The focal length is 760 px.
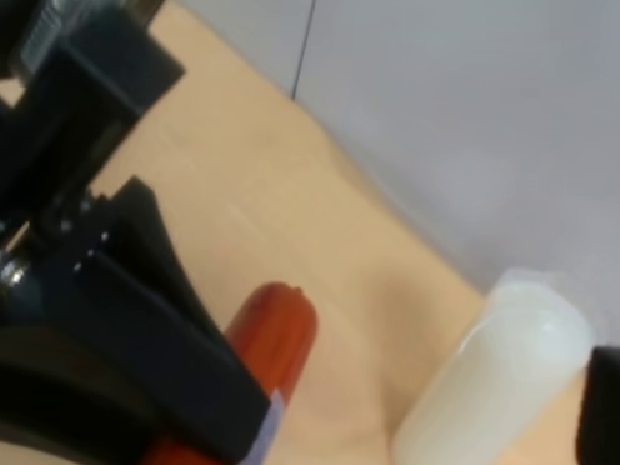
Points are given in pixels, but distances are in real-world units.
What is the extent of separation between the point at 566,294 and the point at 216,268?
21.9cm

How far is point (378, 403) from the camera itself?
16.75 inches

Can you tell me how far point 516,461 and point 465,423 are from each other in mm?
134

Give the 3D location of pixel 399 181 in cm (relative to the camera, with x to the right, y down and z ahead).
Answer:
(6.0, -3.4, 51.1)

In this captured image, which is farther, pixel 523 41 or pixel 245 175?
pixel 245 175

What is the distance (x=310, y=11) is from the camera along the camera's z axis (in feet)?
1.653

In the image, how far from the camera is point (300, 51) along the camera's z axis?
0.524m

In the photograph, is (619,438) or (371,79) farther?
(371,79)

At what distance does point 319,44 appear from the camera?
50.5 cm

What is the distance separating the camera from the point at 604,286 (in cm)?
44.3

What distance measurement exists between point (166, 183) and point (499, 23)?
22.2 centimetres

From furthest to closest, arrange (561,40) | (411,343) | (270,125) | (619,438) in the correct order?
(270,125) → (411,343) → (561,40) → (619,438)

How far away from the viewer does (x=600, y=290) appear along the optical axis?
0.447 metres

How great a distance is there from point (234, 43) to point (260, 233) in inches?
6.70

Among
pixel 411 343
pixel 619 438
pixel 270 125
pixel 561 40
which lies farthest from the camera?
pixel 270 125

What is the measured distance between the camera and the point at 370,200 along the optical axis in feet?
1.689

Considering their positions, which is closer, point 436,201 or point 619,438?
point 619,438

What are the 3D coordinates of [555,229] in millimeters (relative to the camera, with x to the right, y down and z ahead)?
(140, -2, 440)

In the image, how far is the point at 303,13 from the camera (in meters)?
0.508

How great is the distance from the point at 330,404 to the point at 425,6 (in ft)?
0.739

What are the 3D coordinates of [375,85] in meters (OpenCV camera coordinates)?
(0.041, -0.092, 0.482)

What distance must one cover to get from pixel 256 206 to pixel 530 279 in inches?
9.02

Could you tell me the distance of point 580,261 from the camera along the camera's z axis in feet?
1.452
